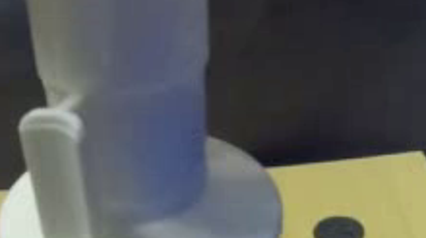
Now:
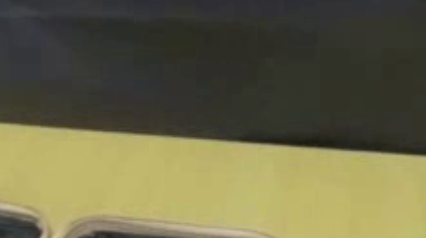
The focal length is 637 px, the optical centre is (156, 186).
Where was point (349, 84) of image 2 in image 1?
hidden
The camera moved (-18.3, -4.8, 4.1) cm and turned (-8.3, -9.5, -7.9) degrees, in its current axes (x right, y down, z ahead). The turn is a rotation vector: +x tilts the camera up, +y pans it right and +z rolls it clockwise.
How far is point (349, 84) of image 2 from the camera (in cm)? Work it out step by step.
In image 1: hidden, so can't triangulate
Depth by eye ≈ 72.6 cm
